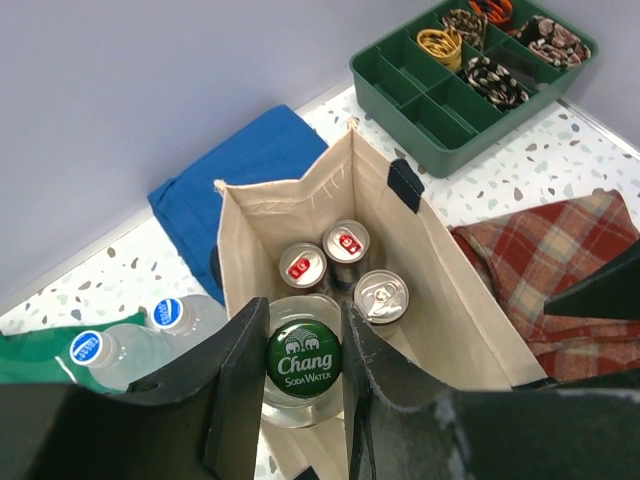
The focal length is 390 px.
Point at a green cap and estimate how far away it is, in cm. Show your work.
Location: (303, 349)
Opposite edges: (304, 319), (304, 397)
Size in pixels = 397 − 319 = 78 px
Actual size ≈ 2.5 cm
Distance = focal length × actual size ÷ size in pixels = 390 × 2.5 ÷ 78 = 12.5 cm
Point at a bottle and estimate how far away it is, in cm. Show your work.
Location: (121, 354)
Opposite edges: (90, 369), (151, 330)
Size in pixels = √((151 − 90)² + (369 − 330)²) = 72 px
Actual size ≈ 6.6 cm
Distance = focal length × actual size ÷ size in pixels = 390 × 6.6 ÷ 72 = 35.8 cm
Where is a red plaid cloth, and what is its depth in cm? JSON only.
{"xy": [530, 254], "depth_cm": 50.3}
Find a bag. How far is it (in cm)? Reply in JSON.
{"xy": [454, 332], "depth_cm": 33.6}
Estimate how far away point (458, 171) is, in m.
0.602
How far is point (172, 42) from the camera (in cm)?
47.0
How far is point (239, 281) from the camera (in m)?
0.321
